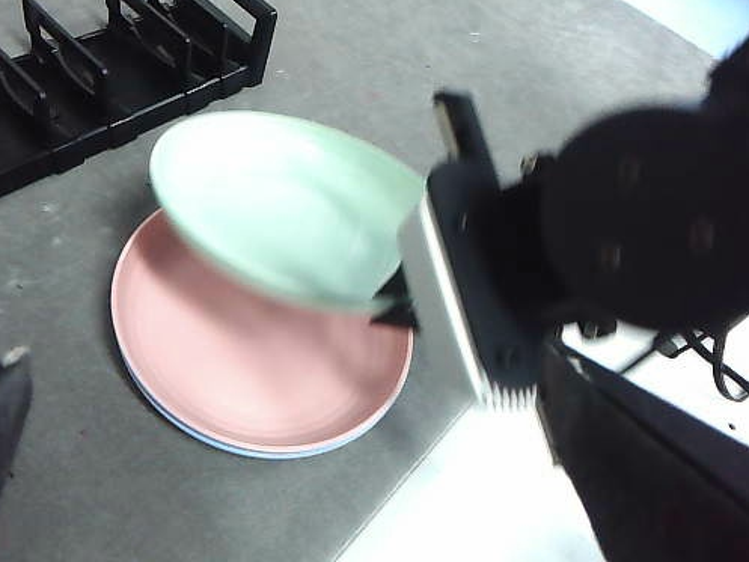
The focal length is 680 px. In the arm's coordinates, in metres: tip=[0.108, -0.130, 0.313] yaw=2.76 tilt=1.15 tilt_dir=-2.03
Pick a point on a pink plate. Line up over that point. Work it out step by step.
Pink plate: pixel (264, 374)
Spot straight below the gripper: below the image
Gap right in the image ≈ 0.034 m
Gap up in the image ≈ 0.170 m
Image right, in the arm's axes = (cos(yaw), sin(yaw)) = (cos(2.76), sin(2.76)) = (-0.928, 0.372)
Image up, in the arm's axes = (-sin(yaw), cos(yaw)) = (-0.372, -0.928)
Move = gap right · image right + gap up · image up = 0.034 · (-0.928, 0.372) + 0.170 · (-0.372, -0.928) = (-0.095, -0.145) m
Target = tip + move = (0.108, -0.130) + (-0.095, -0.145) = (0.013, -0.275) m
Distance to move = √((-0.095)² + (-0.145)²) = 0.173 m
Lined up before the move (within 0.02 m)? 0.173 ≥ 0.02, so no
